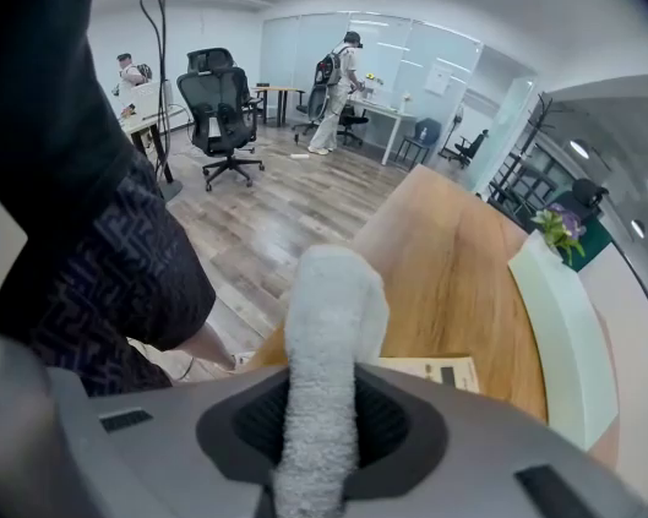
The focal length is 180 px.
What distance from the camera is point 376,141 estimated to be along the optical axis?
2.886 meters

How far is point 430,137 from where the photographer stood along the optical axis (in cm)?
242.7

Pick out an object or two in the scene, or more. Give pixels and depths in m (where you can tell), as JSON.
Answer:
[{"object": "cloth", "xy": [325, 325], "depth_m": 0.096}, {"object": "calculator", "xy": [431, 374]}]

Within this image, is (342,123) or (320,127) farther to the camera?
(342,123)

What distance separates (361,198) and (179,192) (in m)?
1.702

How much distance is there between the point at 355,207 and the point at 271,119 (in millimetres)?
3296

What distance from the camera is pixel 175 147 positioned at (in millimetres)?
2101

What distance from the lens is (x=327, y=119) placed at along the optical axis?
215.3cm

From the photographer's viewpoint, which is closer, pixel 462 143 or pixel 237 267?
pixel 237 267

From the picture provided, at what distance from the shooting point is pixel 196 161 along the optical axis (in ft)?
5.961

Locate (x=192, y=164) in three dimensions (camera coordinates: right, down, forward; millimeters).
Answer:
(-1503, -1097, 1756)

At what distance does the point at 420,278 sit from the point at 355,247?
85 millimetres

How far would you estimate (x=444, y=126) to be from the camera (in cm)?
240.3

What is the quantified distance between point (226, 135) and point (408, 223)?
1585mm

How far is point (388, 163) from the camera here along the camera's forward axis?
252.1 cm

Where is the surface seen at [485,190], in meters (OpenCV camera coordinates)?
(2.939, -1.290, 2.631)

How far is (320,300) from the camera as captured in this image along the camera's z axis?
0.102 metres

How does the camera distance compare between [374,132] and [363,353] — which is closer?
[363,353]
